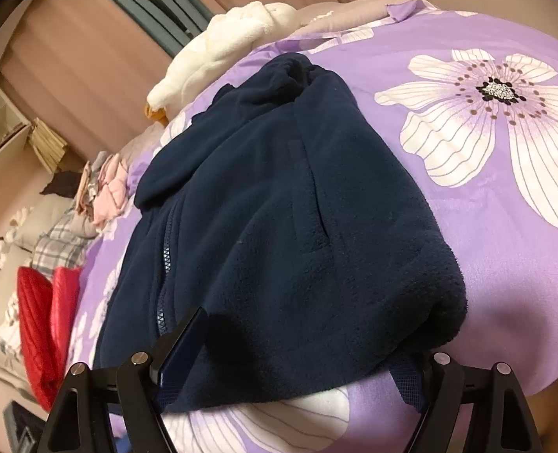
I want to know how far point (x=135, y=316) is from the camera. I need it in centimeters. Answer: Point (x=135, y=316) sits about 15.4 centimeters away.
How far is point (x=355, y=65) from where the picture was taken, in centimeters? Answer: Point (x=355, y=65) sits about 26.0 centimeters away.
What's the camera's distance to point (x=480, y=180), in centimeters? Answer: Roughly 9.3 centimeters.
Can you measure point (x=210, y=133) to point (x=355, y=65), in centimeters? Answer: Around 21.9 centimeters.
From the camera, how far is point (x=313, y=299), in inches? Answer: 3.8 inches or so.
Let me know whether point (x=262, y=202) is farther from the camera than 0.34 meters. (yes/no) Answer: No.
